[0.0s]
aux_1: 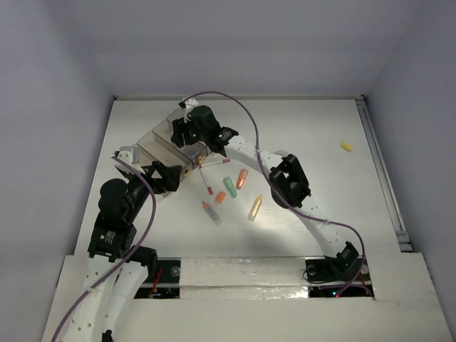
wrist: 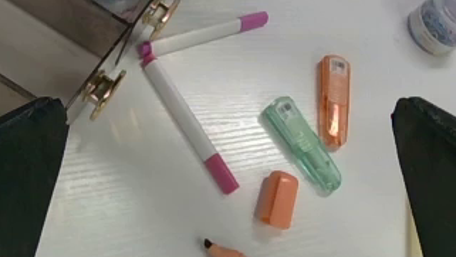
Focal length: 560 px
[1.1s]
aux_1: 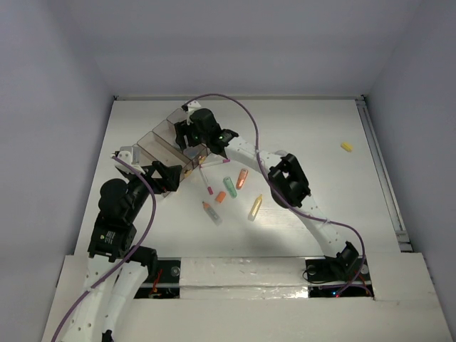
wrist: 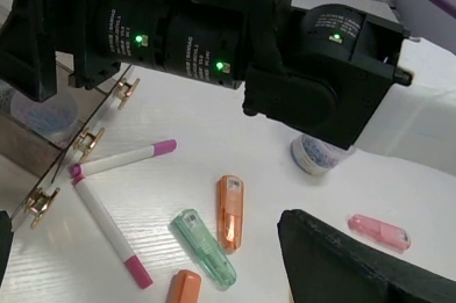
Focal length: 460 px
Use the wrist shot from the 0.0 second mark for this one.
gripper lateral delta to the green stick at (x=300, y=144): right 47 mm
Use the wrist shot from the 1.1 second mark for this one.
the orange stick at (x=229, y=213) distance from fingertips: 336 mm
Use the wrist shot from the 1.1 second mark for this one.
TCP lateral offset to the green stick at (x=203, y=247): right 47 mm
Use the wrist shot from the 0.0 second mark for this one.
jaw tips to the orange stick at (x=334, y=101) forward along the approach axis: 182 mm
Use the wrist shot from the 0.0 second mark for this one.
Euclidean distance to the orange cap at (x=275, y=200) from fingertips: 278 mm
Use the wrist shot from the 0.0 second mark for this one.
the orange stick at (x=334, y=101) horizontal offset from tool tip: right 79 mm
